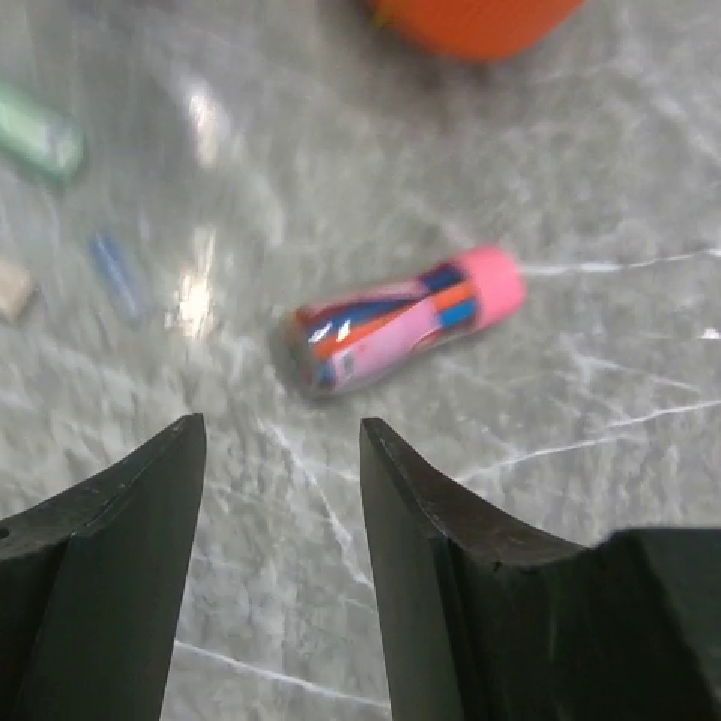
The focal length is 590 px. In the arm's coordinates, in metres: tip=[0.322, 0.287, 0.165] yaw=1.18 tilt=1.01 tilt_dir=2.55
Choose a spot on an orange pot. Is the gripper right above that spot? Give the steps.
Orange pot: at (466, 29)
Where the gripper would land: (202, 425)
Offset right in the picture ≈ 0.126 m
Offset up in the picture ≈ 0.203 m
Picture right, in the arm's axes = (cos(yaw), sin(yaw)) = (cos(1.18), sin(1.18)) = (0.381, 0.925)
Picture up, in the arm's axes = (-sin(yaw), cos(yaw)) = (-0.925, 0.381)
Move = offset right * picture right + offset up * picture up = 0.126 * (0.381, 0.925) + 0.203 * (-0.925, 0.381) = (-0.140, 0.194) m
Target = tip + move = (0.322, 0.287) + (-0.140, 0.194) = (0.182, 0.481) m
Length of the move = sqrt((-0.140)^2 + 0.194^2) = 0.239 m
Lined up (within 0.02 m)? 0.239 >= 0.02, so no
